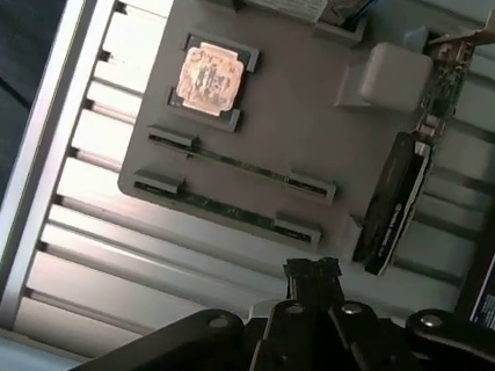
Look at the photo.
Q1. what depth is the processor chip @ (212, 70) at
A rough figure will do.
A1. ~33 cm.

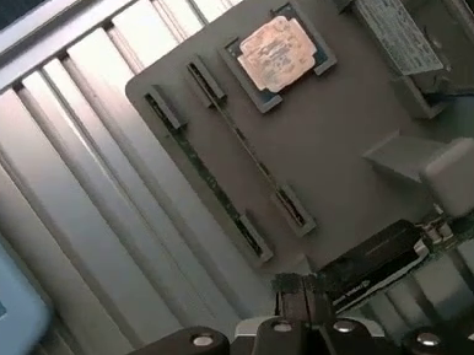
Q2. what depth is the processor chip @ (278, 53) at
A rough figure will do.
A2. ~33 cm.

